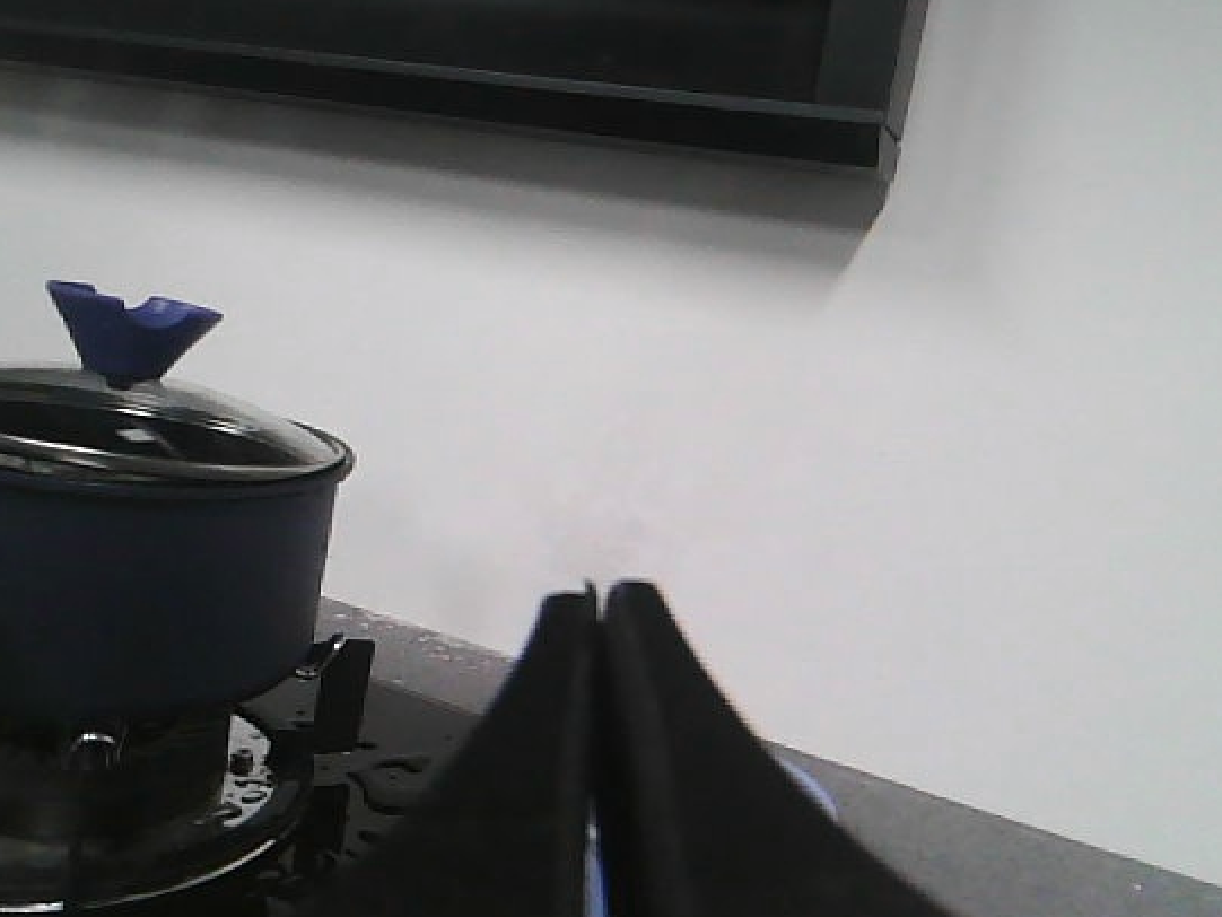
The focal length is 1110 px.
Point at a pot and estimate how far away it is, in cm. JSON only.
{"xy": [102, 531], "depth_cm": 35.4}
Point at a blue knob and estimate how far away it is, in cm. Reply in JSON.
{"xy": [129, 346], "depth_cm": 40.7}
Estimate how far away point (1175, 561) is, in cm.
53.2
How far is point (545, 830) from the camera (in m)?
0.071
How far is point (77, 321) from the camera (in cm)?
40.6
